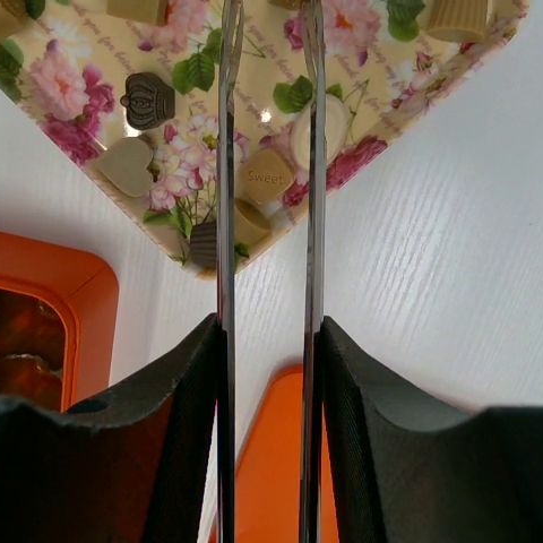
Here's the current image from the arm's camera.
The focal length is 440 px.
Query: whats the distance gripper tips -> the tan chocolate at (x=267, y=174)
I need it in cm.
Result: 9.9 centimetres
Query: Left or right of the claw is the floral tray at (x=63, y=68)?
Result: Left
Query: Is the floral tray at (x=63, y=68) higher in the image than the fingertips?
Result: Yes
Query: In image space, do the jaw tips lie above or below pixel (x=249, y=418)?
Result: Above
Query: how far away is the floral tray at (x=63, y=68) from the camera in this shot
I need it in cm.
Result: 21.9 centimetres
